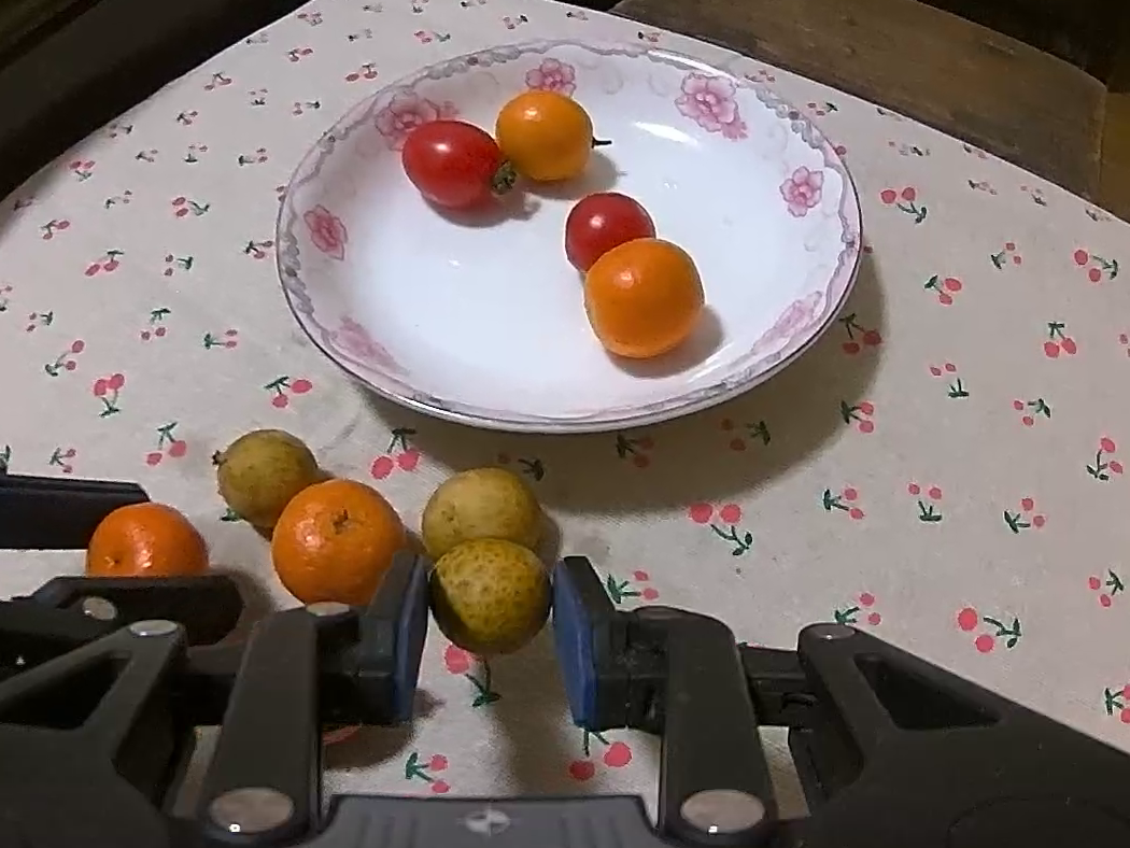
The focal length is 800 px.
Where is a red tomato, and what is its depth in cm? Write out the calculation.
Position in the image: (606, 220)
Opposite edges: (565, 244), (641, 205)
Size in pixels = √((641 - 565)² + (244 - 205)²) = 85 px
Physical size ≈ 2.7 cm
Distance from the camera = focal length · physical size / size in pixels = 800 · 2.7 / 85 = 25.4 cm
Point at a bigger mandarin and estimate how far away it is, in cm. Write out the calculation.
Position in the image: (641, 287)
Opposite edges: (588, 317), (700, 279)
Size in pixels = √((700 - 588)² + (317 - 279)²) = 118 px
Physical size ≈ 3.4 cm
Distance from the camera = focal length · physical size / size in pixels = 800 · 3.4 / 118 = 23.1 cm
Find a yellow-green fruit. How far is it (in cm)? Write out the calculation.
Position in the image: (486, 589)
Opposite edges: (490, 538), (490, 655)
Size in pixels = 655 - 538 = 117 px
Physical size ≈ 2.1 cm
Distance from the camera = focal length · physical size / size in pixels = 800 · 2.1 / 117 = 14.4 cm
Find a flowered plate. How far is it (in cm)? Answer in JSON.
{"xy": [456, 316], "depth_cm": 25.5}
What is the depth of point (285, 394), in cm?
25.1
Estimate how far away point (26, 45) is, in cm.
33.5
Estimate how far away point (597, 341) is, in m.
0.241
